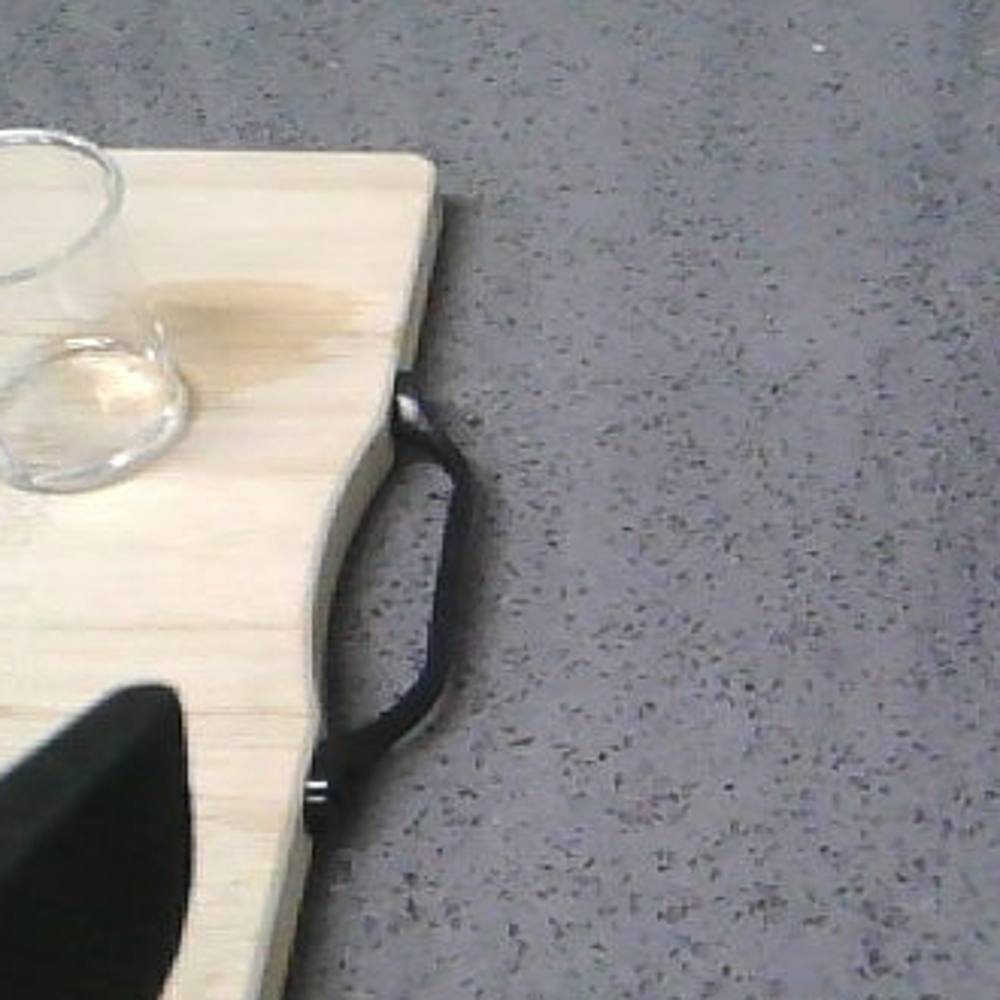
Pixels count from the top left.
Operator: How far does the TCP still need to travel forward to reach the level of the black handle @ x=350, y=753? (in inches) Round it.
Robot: About 5 in.
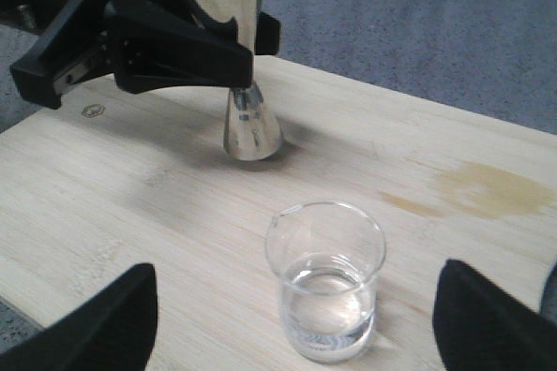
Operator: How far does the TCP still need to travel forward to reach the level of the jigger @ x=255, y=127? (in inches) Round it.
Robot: About 7 in.
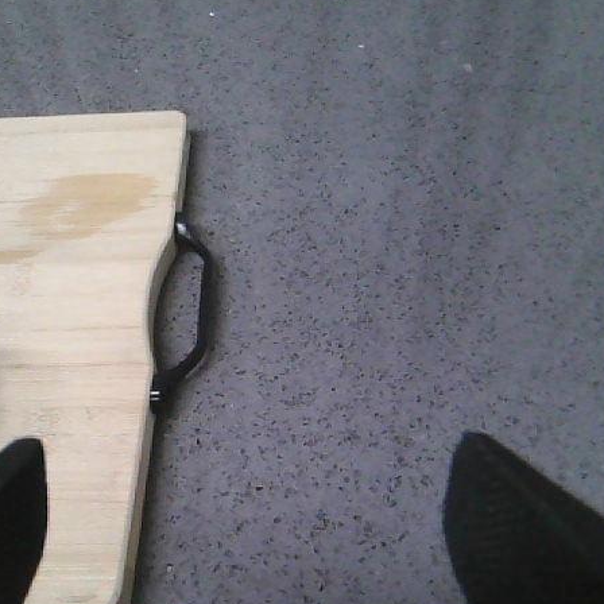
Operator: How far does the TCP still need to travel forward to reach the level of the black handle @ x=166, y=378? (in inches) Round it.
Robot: About 6 in.
